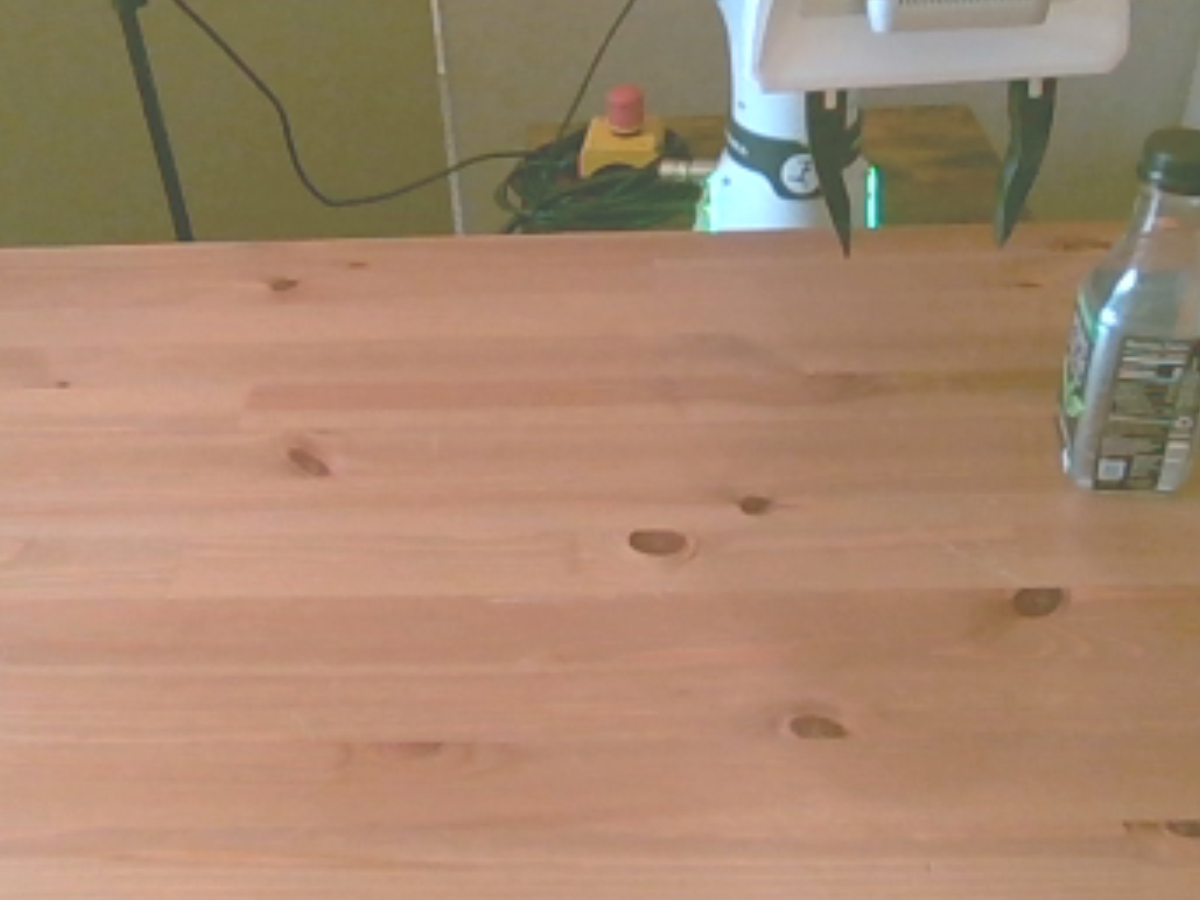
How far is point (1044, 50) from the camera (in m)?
0.71
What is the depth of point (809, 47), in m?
0.71
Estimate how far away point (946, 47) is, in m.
0.71
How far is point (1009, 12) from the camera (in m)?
0.70
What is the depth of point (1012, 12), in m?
0.70
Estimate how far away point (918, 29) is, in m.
0.70
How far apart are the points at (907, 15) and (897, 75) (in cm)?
3.1
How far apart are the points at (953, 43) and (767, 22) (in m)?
0.10
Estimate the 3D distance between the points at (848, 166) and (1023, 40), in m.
0.11
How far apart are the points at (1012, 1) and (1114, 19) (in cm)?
5.3
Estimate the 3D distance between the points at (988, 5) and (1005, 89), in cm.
5.6
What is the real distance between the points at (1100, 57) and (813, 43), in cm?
14.7
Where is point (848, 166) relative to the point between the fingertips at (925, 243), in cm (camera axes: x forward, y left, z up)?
-3.0, 4.9, 4.0
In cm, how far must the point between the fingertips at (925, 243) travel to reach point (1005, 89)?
9.5
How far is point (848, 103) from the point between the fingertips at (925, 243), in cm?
9.9
